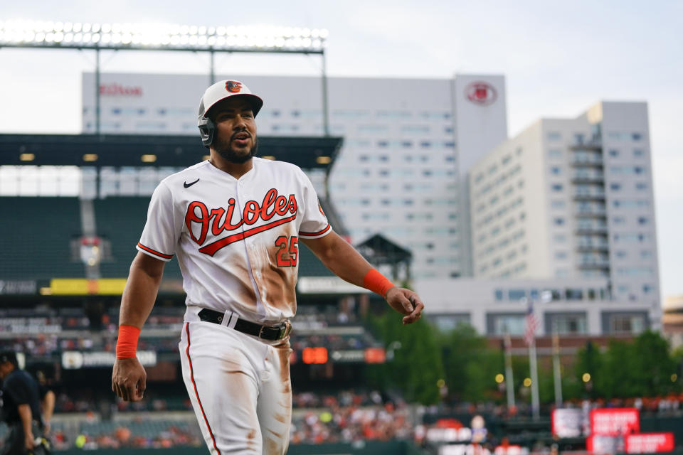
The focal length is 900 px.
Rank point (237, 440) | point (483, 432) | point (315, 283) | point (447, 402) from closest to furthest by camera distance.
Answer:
point (237, 440), point (483, 432), point (315, 283), point (447, 402)

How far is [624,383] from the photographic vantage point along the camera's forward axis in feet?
210

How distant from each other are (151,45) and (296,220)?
48998 mm

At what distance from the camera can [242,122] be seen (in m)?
4.73

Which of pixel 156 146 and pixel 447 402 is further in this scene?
pixel 447 402

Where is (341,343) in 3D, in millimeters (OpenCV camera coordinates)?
(-18, 5886, 45406)

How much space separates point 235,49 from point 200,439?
25.1 metres

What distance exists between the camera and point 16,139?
4838 cm

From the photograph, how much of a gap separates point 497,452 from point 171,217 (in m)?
26.2

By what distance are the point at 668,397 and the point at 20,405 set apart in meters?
57.3

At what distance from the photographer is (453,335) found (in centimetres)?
7956

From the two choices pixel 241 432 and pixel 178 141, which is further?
pixel 178 141

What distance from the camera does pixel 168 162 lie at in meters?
51.6

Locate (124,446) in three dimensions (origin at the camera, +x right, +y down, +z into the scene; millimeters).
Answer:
(-8175, 8229, 33750)

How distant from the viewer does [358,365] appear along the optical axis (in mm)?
47312

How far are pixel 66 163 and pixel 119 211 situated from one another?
3.98 metres

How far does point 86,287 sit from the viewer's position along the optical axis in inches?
1774

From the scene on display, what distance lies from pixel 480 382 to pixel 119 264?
34.5 m

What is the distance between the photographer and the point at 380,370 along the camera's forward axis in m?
53.0

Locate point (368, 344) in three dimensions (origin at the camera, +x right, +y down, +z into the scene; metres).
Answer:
(1.37, 5.99, 45.94)

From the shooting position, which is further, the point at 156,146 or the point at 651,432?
the point at 156,146

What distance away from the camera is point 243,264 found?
459 centimetres

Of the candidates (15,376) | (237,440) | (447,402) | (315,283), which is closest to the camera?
(237,440)
